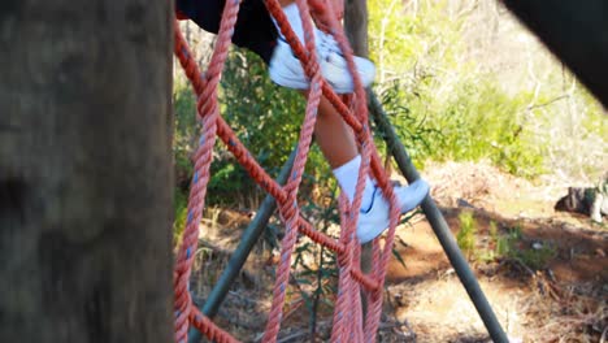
What's the depth of the white sneaker @ (328,63) in this frame?
It's roughly 2.42 metres from the lens.
Can you tell how far the white sock @ (351,181) is from the camera?
Around 2.65 metres.
Find out if the spot at (143,230) is farther than 3 metres from the camera
No.
How far into the scene is the spot at (146,220), counting from the camera?
Roughly 1.49 metres.
How far do you reckon the white sneaker @ (328,63) is from the spot at (146,220)?
It's about 1.01 metres.
In three-dimensional space, how far apart are the spot at (56,90) and the white sock @ (351,181)?
Around 1.29 metres.
